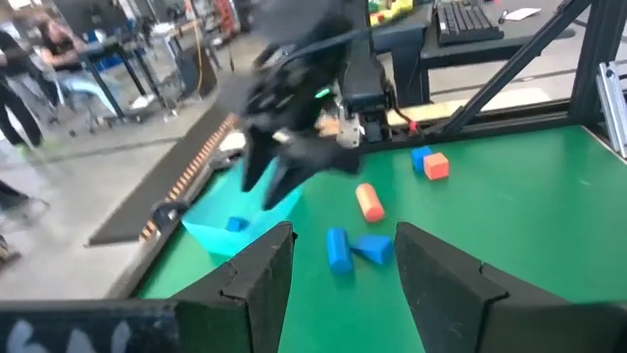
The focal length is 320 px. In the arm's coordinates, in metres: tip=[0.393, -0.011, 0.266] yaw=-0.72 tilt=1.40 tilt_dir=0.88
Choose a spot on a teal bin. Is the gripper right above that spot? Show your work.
Teal bin: at (212, 235)
Where the gripper would land: below the image
Gap right in the image ≈ -0.206 m
Gap up in the image ≈ 0.273 m
Image right, in the arm's axes = (cos(yaw), sin(yaw)) = (cos(-0.72), sin(-0.72)) = (0.752, -0.659)
Image up, in the arm's axes = (-sin(yaw), cos(yaw)) = (0.659, 0.752)
Move = gap right × image right + gap up × image up = -0.206 × (0.752, -0.659) + 0.273 × (0.659, 0.752) = (0.025, 0.341) m
Goal = tip + move = (0.393, -0.011) + (0.025, 0.341) = (0.418, 0.330) m
Distance to move = √(0.025² + 0.341²) = 0.342 m
Lined up (within 0.02 m)? 0.342 ≥ 0.02, so no
